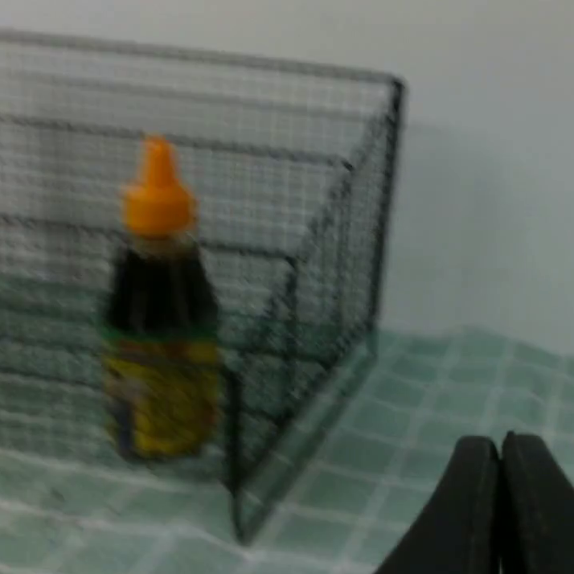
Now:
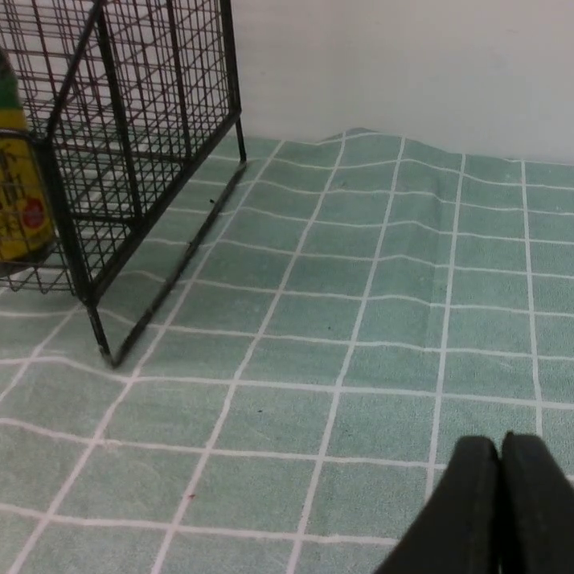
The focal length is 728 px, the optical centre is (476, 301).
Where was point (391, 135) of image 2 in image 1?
[499, 335]
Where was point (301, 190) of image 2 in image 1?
[417, 383]
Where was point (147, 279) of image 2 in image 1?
[280, 462]
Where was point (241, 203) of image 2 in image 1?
[365, 394]
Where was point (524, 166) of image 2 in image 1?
out of view
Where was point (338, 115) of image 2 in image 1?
[453, 314]
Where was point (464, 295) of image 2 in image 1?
hidden
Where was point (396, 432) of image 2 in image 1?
out of view
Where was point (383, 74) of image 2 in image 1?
[495, 283]
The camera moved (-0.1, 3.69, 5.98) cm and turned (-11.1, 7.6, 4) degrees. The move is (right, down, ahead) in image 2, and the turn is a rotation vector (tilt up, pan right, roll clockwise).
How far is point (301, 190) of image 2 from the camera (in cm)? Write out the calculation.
Match in image 1: (417, 383)
Lens distortion: small
With the camera's turn undone = (417, 383) rotated by (11.1, -7.6, -4) degrees = (319, 249)
Shift in y = 249 − 190 = 59 px
Pixels from centre = 249 − 301 = -52 px
Depth = (focal length × move down − pixels from centre × move ahead) / shift = (728 × 3.69 − (-52) × 5.98) / 59 = (2686.32 − (-310.96)) / 59 = 2997.28 / 59 = 50.8 cm
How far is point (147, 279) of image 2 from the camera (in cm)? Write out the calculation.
Match in image 1: (280, 462)
Lens distortion: small
With the camera's turn undone = (280, 462) rotated by (11.1, -7.6, -4) degrees = (186, 339)
Shift in y = 339 − 279 = 60 px
Pixels from centre = 339 − 301 = 38 px
Depth = (focal length × move down − pixels from centre × move ahead) / shift = (728 × 3.69 − 38 × 5.98) / 60 = (2686.32 − 227.24) / 60 = 2459.08 / 60 = 41.0 cm
